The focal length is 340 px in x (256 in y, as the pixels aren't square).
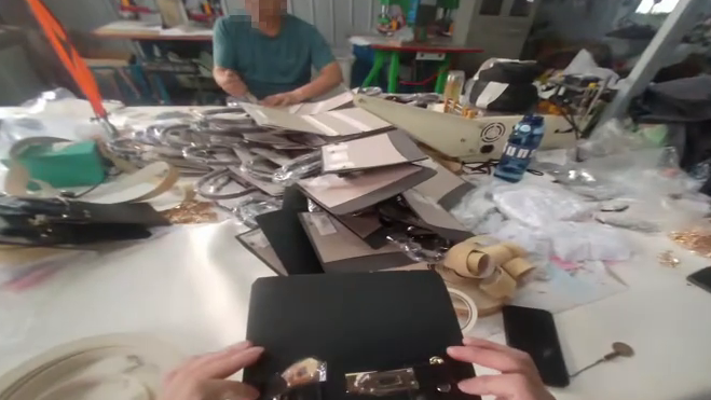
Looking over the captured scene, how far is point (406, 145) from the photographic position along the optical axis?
1.999 ft

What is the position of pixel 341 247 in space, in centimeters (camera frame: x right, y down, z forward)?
(-2.1, 10.1, 54.0)

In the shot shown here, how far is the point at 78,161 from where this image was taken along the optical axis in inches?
32.45

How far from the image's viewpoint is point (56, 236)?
549 mm

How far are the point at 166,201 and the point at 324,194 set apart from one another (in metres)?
0.443

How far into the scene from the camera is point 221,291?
514mm

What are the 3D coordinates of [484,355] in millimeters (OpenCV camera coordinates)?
(103, 165, 243)

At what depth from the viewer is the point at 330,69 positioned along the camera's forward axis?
1.777 metres

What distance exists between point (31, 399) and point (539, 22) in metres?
5.867

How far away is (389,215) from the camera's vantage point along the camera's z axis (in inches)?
23.07

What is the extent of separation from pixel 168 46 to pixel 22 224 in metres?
3.558

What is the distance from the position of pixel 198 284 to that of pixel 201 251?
0.330ft

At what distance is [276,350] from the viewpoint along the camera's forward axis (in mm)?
255

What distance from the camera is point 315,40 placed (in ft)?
5.399

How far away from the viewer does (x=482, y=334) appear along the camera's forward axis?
0.444 m

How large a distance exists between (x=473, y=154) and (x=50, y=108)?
1115 mm

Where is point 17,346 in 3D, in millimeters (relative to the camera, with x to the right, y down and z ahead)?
(-421, 246, 423)
